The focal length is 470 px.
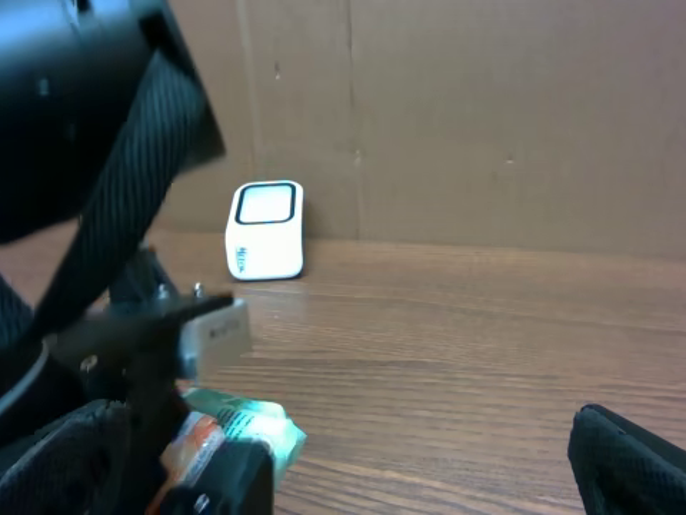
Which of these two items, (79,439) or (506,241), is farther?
(506,241)

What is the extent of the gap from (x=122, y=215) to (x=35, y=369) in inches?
2.19

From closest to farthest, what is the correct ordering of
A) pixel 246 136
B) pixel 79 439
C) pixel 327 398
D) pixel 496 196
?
1. pixel 79 439
2. pixel 327 398
3. pixel 496 196
4. pixel 246 136

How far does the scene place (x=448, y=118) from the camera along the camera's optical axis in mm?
561

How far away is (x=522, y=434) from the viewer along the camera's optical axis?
324 mm

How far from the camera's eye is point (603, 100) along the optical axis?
0.506 metres

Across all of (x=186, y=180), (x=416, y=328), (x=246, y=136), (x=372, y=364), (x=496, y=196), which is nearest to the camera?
(x=372, y=364)

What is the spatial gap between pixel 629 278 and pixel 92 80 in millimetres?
570

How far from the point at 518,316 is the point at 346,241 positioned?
0.895 ft

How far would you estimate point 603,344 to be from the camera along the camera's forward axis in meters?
0.412

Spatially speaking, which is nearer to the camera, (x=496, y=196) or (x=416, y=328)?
(x=416, y=328)

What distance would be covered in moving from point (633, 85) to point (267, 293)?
46.1cm

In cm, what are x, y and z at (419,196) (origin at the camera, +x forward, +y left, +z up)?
(61.2, -10.1, 8.0)

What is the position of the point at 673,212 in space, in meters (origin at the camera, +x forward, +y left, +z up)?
(0.532, -0.388, 0.053)

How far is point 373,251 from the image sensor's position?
62.0 cm

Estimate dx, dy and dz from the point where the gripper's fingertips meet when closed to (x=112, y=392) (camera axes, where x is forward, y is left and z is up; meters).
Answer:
(0.048, 0.072, -0.007)

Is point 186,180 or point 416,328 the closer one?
point 416,328

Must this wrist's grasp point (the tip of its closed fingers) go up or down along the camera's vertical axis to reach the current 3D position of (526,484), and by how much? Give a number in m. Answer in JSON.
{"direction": "down", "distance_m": 0.108}

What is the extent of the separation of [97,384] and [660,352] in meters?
0.435

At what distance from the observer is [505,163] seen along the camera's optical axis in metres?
0.564

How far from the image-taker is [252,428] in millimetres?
196

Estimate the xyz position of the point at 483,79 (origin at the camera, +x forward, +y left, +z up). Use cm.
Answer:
(53.2, -16.3, 20.6)

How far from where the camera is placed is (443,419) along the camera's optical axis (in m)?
0.341

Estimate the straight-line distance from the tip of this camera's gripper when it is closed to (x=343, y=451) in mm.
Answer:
247

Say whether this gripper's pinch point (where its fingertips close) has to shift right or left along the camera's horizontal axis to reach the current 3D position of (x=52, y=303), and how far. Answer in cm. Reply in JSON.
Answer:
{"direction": "left", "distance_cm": 7.0}

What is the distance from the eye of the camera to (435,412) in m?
0.349

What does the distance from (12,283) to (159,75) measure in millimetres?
618
